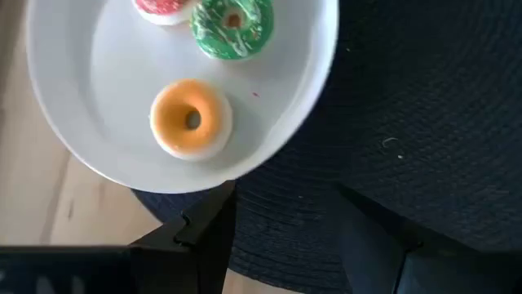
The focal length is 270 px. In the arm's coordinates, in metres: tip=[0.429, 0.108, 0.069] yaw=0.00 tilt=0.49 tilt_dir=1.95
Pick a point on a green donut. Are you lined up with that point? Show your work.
Green donut: pixel (231, 23)
Spot straight below the gripper: (296, 189)
Gap right in the image ≈ -0.033 m
Gap up in the image ≈ 0.095 m
Image right, in the arm's axes = (cos(yaw), sin(yaw)) = (cos(0.00), sin(0.00)) = (1.000, 0.000)
Image up, in the arm's axes = (-sin(yaw), cos(yaw)) = (0.000, 1.000)
Move = gap right × image right + gap up × image up = -0.033 × (1.000, 0.000) + 0.095 × (0.000, 1.000) = (-0.033, 0.095) m
New position = tip + move = (0.429, 0.108) + (-0.033, 0.095) = (0.396, 0.203) m
Distance to move = √((-0.033)² + 0.095²) = 0.101 m
Lined up (within 0.02 m)? 0.101 ≥ 0.02, so no
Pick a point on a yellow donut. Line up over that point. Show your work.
Yellow donut: pixel (189, 96)
Spot straight below the gripper: (296, 189)
Gap right in the image ≈ -0.059 m
Gap up in the image ≈ 0.054 m
Image right, in the arm's axes = (cos(yaw), sin(yaw)) = (cos(0.00), sin(0.00)) = (1.000, 0.000)
Image up, in the arm's axes = (-sin(yaw), cos(yaw)) = (0.000, 1.000)
Move = gap right × image right + gap up × image up = -0.059 × (1.000, 0.000) + 0.054 × (0.000, 1.000) = (-0.059, 0.054) m
New position = tip + move = (0.429, 0.108) + (-0.059, 0.054) = (0.370, 0.162) m
Distance to move = √((-0.059)² + 0.054²) = 0.080 m
Already lined up (within 0.02 m)? 0.080 ≥ 0.02, so no
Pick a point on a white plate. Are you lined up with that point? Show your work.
White plate: pixel (106, 57)
Spot straight below the gripper: (296, 189)
Gap right in the image ≈ -0.128 m
Gap up in the image ≈ 0.090 m
Image right, in the arm's axes = (cos(yaw), sin(yaw)) = (cos(0.00), sin(0.00)) = (1.000, 0.000)
Image up, in the arm's axes = (-sin(yaw), cos(yaw)) = (0.000, 1.000)
Move = gap right × image right + gap up × image up = -0.128 × (1.000, 0.000) + 0.090 × (0.000, 1.000) = (-0.128, 0.090) m
New position = tip + move = (0.429, 0.108) + (-0.128, 0.090) = (0.301, 0.198) m
Distance to move = √((-0.128)² + 0.090²) = 0.156 m
Lined up (within 0.02 m)? 0.156 ≥ 0.02, so no
